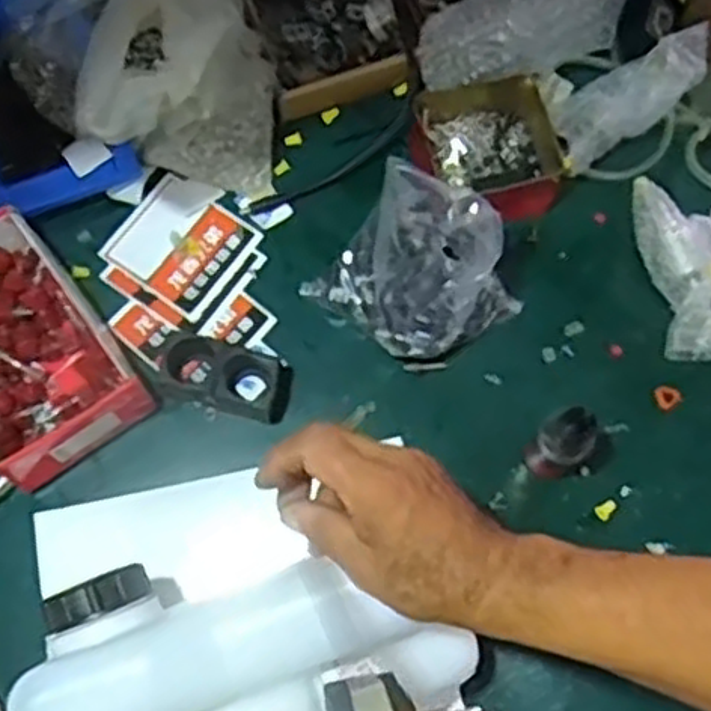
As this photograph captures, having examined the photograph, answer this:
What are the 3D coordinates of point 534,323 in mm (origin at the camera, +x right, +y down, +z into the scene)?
(134, -24, 715)

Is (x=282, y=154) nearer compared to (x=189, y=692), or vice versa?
(x=189, y=692)

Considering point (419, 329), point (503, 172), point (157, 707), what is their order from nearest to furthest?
point (157, 707) → point (419, 329) → point (503, 172)

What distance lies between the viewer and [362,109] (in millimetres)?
773

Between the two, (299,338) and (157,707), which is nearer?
(157,707)

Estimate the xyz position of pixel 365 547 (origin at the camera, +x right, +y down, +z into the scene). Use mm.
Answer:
(5, 100, 501)

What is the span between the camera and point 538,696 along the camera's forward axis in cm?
63.8

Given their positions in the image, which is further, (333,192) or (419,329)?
(333,192)

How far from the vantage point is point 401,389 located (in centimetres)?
70.6

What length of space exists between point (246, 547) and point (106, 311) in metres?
0.21

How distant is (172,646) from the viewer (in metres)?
0.53

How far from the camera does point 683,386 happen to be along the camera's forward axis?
2.285 feet

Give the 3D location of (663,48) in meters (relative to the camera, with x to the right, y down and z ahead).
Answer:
(0.240, -0.239, 0.738)

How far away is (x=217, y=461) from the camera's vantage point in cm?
70.2

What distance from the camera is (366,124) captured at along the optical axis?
77.0cm

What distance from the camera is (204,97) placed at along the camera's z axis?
64.0cm

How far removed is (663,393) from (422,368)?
175 mm

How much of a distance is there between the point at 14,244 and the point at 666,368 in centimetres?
49.5

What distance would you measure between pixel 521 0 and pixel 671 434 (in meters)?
0.34

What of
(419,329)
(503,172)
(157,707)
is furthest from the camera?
(503,172)

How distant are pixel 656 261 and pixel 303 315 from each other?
264 millimetres

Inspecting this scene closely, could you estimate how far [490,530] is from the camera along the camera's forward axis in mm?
510

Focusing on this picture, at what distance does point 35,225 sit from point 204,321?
0.15 metres
